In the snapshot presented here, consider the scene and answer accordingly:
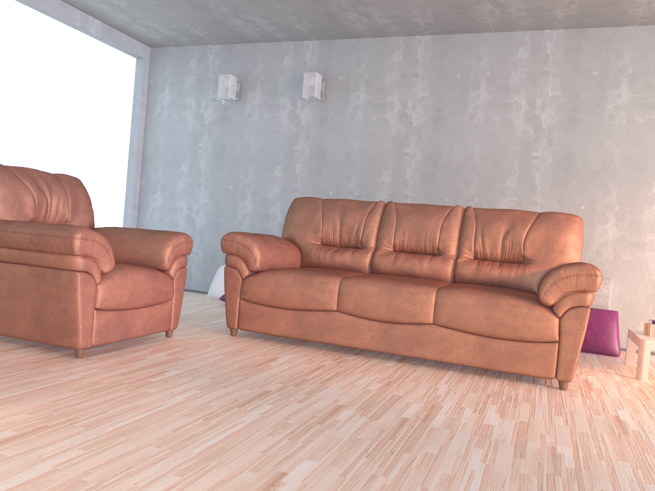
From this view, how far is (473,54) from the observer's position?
4738 millimetres

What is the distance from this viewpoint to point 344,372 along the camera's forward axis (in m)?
2.86

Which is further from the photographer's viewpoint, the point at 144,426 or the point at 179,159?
the point at 179,159

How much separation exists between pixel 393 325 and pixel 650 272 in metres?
2.33

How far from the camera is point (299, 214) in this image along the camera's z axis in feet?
13.7

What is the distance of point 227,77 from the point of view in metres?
5.37

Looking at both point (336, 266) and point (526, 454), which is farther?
point (336, 266)

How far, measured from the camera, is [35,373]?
2372mm

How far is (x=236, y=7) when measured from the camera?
15.2 feet

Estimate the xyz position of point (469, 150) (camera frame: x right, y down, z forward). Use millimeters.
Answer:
(1189, -793, 4738)

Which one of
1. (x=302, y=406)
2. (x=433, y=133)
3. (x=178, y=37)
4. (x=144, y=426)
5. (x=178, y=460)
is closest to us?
(x=178, y=460)

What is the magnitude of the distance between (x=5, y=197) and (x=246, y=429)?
1944 millimetres

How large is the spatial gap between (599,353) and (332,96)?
121 inches

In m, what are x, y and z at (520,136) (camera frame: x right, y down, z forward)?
(1.56, -0.88, 4.60)

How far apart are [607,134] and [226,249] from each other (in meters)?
3.04

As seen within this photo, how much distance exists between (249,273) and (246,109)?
249cm

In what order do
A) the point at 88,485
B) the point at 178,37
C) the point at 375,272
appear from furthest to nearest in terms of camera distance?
the point at 178,37
the point at 375,272
the point at 88,485

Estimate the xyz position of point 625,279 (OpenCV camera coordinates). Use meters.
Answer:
(2.27, 0.26, 4.32)

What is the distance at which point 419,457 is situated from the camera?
181cm

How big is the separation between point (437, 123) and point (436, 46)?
659mm

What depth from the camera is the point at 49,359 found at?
8.58ft

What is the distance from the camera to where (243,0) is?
4465mm
